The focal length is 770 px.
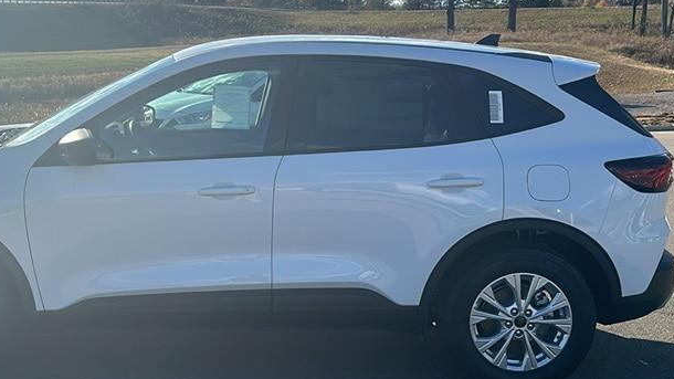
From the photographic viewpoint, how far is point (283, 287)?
374 centimetres

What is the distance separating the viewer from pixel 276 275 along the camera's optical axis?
12.2 feet

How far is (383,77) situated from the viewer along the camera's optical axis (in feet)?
12.9

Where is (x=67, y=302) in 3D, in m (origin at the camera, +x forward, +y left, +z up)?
(3.66, 1.32, -0.55)

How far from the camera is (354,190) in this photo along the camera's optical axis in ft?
12.2

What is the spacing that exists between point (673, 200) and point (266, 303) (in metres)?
6.30

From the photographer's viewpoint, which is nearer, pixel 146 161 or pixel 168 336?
pixel 146 161

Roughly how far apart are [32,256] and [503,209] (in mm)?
2296

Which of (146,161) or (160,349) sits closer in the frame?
(146,161)

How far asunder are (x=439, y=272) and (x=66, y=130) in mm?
1962

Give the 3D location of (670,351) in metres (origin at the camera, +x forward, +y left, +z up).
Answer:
(4.60, -1.91, -0.94)

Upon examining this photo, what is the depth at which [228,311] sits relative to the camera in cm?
374

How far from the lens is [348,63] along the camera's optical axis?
12.9 ft

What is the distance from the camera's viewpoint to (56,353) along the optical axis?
4225 mm

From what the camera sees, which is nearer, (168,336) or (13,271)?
(13,271)

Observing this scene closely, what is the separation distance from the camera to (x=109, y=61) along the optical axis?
38685 millimetres

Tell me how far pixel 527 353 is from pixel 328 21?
189 feet

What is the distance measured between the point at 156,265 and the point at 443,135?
155 cm

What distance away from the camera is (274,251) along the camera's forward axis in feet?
12.2

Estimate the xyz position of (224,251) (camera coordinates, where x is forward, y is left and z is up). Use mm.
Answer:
(3691, 547, -301)

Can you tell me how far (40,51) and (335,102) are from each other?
6111 centimetres
